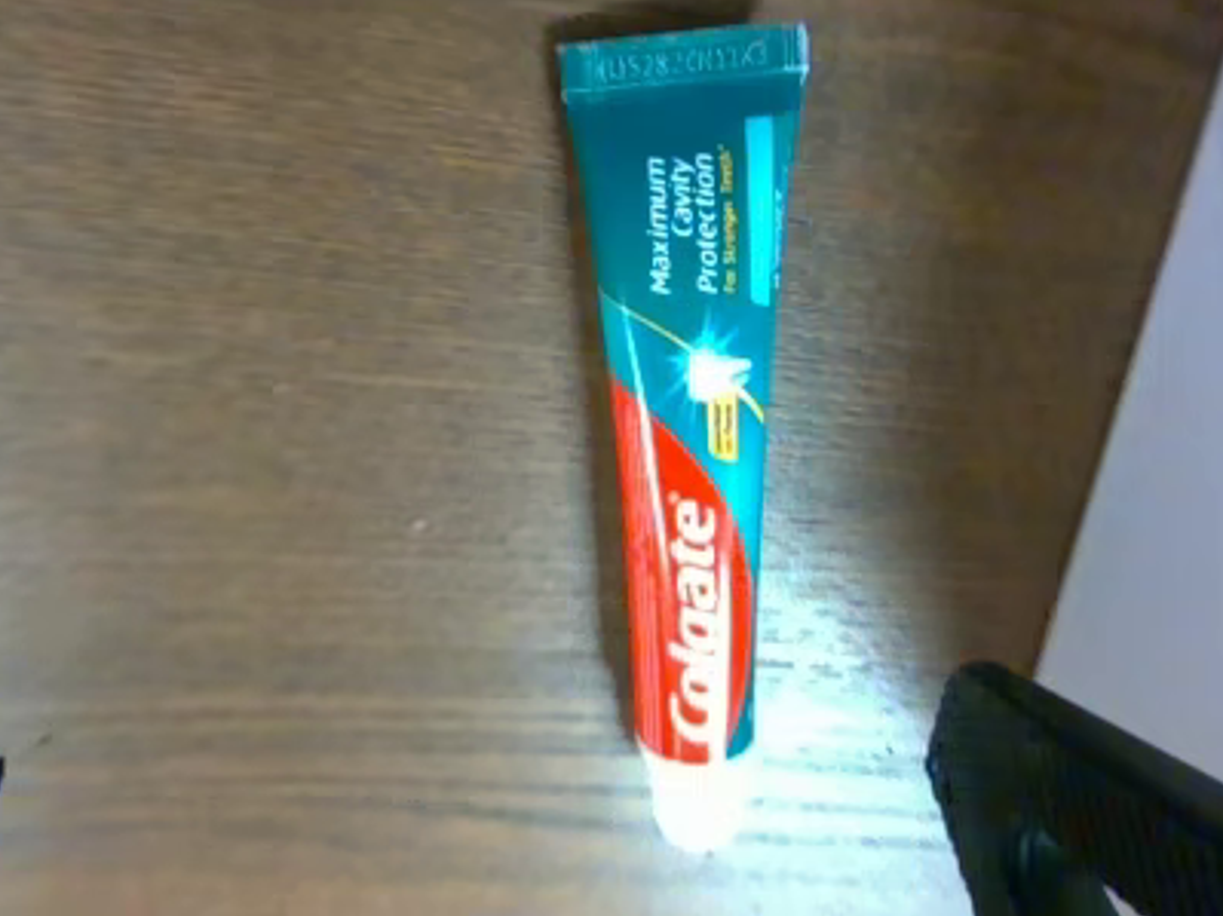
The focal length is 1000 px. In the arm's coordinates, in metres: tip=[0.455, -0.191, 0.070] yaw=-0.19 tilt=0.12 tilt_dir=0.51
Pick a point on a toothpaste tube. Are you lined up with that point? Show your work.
Toothpaste tube: pixel (685, 102)
Going straight down, the gripper lands at: (425, 399)
Gap right in the picture ≈ 0.037 m
Gap up in the picture ≈ 0.050 m
Picture right, in the arm's axes = (cos(yaw), sin(yaw)) = (cos(-0.19), sin(-0.19)) = (0.982, -0.189)
Picture up, in the arm's axes = (-sin(yaw), cos(yaw)) = (0.189, 0.982)
Move = gap right · picture right + gap up · picture up = 0.037 · (0.982, -0.189) + 0.050 · (0.189, 0.982) = (0.046, 0.042) m
Target = tip + move = (0.455, -0.191) + (0.046, 0.042) = (0.501, -0.149) m
Length of the move = √(0.046² + 0.042²) = 0.062 m
Lined up (within 0.02 m)? 0.062 ≥ 0.02, so no
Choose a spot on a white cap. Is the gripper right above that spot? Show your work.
White cap: pixel (703, 794)
Going straight down, the gripper lands at: (425, 399)
Gap right in the picture ≈ 0.049 m
Gap up in the picture ≈ -0.070 m
Picture right, in the arm's axes = (cos(yaw), sin(yaw)) = (cos(-0.19), sin(-0.19)) = (0.982, -0.189)
Picture up, in the arm's axes = (-sin(yaw), cos(yaw)) = (0.189, 0.982)
Move = gap right · picture right + gap up · picture up = 0.049 · (0.982, -0.189) + (-0.070) · (0.189, 0.982) = (0.035, -0.078) m
Target = tip + move = (0.455, -0.191) + (0.035, -0.078) = (0.490, -0.269) m
Length of the move = √(0.035² + (-0.078)²) = 0.085 m
Lined up (within 0.02 m)? 0.085 ≥ 0.02, so no
